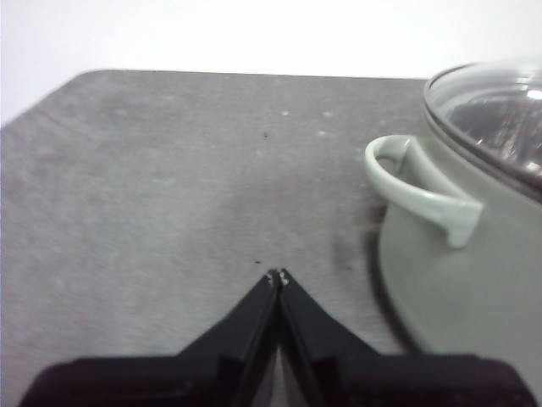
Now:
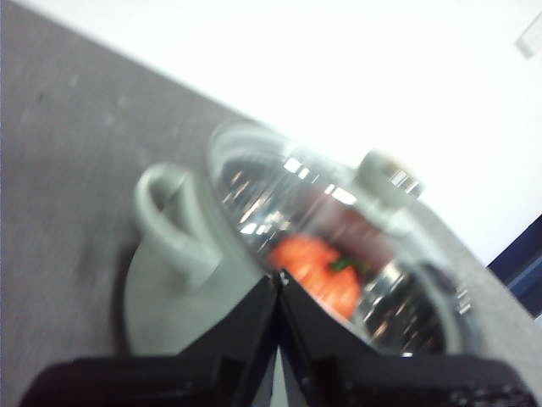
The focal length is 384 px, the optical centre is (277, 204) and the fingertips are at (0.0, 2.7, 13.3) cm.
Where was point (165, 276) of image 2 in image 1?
[420, 242]
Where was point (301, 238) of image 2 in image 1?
out of view
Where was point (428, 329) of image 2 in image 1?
out of view
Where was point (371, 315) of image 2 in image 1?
out of view
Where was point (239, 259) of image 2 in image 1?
[513, 192]
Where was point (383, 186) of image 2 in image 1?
out of view
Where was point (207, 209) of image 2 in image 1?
[446, 161]
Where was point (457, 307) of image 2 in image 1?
out of view
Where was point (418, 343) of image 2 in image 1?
out of view
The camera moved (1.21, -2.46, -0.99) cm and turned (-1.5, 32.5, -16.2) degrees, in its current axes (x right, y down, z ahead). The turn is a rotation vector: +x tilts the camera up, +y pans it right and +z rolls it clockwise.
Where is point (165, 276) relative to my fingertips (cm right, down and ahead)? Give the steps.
In image 1: (420, 242)
Lens distortion: small
Without the rotation = (420, 242) rotated by (1.5, -32.5, 16.2) degrees = (183, 237)
Disparity in y = 237 - 276 = -39 px
Pixels from centre = 237 - 204 = 33 px
Depth = (focal length * move down - pixels from centre * move ahead) / disparity = (384 * (-2.46) - 33 * (-0.99)) / (-39) = (-944.64 - (-32.67)) / (-39) = -911.97 / (-39) = 23.4 cm
Right of the camera = (x - centre x) * depth / focal length = (165 - 277) * 23.4 / 384 = -6.8 cm
Down from the camera = (y - centre y) * depth / focal length = (276 - 204) * 23.4 / 384 = 4.4 cm
From the fingertips = (right, down, depth) - fingertips = (-6.8, 4.4, 23.4) - (0.0, 2.7, 13.3) = (-6.8, 1.7, 10.1) cm
If I closed now, would that point be between the fingertips? no
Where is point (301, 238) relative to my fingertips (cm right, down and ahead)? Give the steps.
In image 1: out of view, so can't triangulate
Depth ~ 31.2 cm
Right of the camera = (x - centre x) * depth / focal length = (301 - 277) * 31.2 / 384 = 1.9 cm
Down from the camera = (y - centre y) * depth / focal length = (238 - 204) * 31.2 / 384 = 2.8 cm
From the fingertips = (right, down, depth) - fingertips = (1.9, 2.8, 31.2) - (0.0, 2.7, 13.3) = (1.9, 0.1, 17.9) cm
If I closed now, would that point be between the fingertips? no
